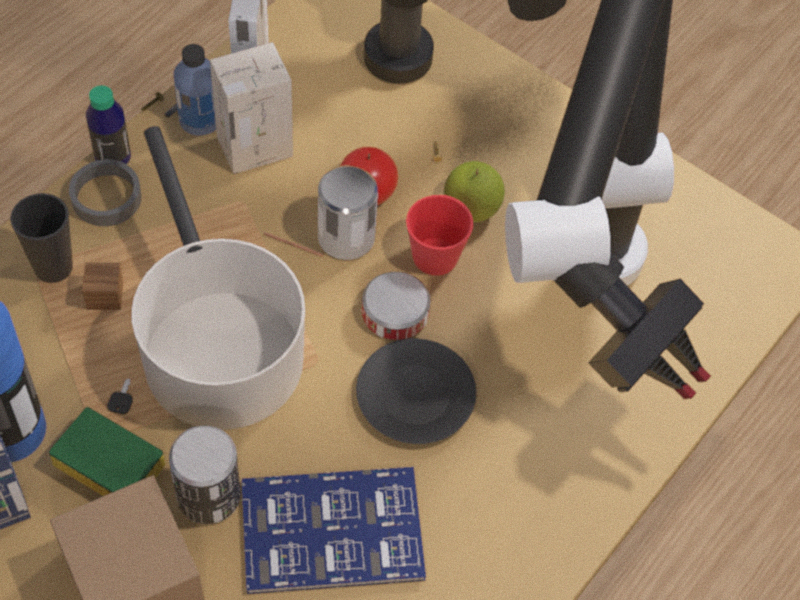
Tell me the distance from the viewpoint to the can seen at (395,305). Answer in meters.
1.79
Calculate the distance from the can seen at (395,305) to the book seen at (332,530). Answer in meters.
0.30
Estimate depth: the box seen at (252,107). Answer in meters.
1.83
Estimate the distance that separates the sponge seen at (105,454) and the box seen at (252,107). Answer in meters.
0.48
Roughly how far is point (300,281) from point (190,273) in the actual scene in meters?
0.15
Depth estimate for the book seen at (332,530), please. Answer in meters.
1.65
